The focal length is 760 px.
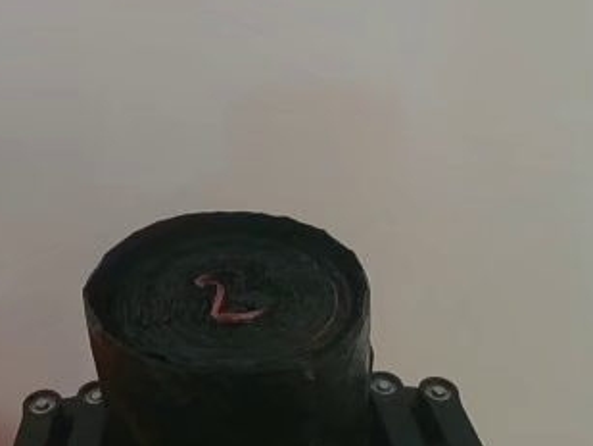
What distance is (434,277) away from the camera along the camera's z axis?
0.858ft

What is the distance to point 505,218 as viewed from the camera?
25.0 cm

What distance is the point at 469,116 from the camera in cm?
23.6

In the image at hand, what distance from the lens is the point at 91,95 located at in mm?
237

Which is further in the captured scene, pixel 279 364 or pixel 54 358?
pixel 54 358

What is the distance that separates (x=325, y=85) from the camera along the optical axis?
232 millimetres

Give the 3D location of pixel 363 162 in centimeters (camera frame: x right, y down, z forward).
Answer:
(2.1, -1.9, 24.3)

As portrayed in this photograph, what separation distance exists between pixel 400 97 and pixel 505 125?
3.3 centimetres

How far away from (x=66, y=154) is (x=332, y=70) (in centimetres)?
9.5

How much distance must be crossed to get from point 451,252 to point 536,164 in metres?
0.04

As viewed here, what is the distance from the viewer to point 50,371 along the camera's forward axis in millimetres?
307

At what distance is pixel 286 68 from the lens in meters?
0.23

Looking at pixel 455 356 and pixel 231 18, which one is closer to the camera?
pixel 231 18

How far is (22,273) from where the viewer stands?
0.28 metres

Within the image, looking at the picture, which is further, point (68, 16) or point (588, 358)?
point (588, 358)

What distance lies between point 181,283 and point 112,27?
12.1 cm

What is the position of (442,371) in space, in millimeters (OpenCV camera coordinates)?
(52, 53, 283)

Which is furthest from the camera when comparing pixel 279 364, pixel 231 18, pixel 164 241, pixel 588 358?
pixel 588 358

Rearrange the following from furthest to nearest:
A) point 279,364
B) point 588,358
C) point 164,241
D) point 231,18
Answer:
1. point 588,358
2. point 231,18
3. point 164,241
4. point 279,364

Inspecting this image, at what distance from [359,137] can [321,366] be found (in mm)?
130

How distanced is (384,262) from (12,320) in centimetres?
15.0

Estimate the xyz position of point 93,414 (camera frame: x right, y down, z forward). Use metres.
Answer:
(-0.039, 0.036, 0.141)

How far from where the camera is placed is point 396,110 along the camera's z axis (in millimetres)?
235
